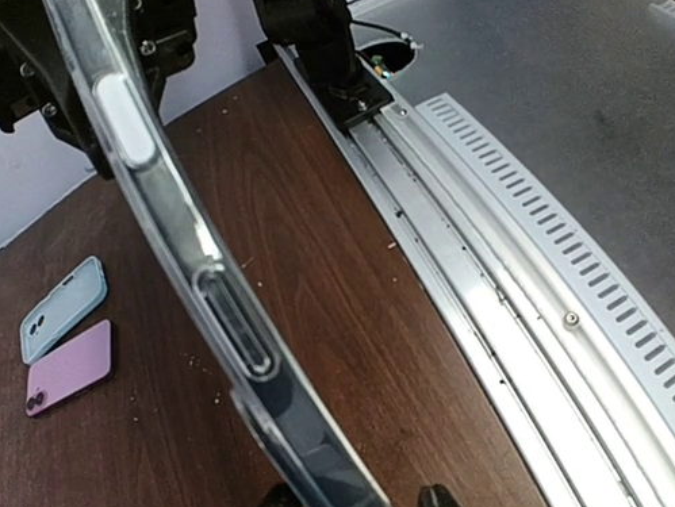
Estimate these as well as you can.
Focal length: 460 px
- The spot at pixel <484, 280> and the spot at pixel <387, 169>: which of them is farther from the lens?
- The spot at pixel <387, 169>
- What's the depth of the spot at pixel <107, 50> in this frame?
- Approx. 2.9 inches
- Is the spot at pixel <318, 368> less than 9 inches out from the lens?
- Nope
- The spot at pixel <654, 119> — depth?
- Approx. 13.3 inches
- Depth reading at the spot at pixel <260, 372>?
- Approx. 2.8 inches
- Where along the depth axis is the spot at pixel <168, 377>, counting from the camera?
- Approx. 14.7 inches
